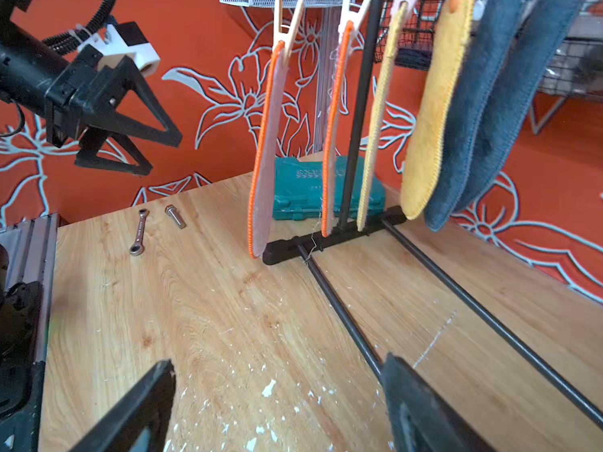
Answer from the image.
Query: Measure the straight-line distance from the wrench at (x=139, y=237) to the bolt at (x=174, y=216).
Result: 7.7 cm
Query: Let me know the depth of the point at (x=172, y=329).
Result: 36.6 cm
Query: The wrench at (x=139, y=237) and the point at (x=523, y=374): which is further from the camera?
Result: the wrench at (x=139, y=237)
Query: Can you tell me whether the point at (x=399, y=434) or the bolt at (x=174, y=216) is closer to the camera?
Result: the point at (x=399, y=434)
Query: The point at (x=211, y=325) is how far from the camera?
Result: 37.7 cm
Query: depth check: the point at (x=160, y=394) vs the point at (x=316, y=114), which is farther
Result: the point at (x=316, y=114)
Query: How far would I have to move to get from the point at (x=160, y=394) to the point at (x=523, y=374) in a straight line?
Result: 43.5 cm
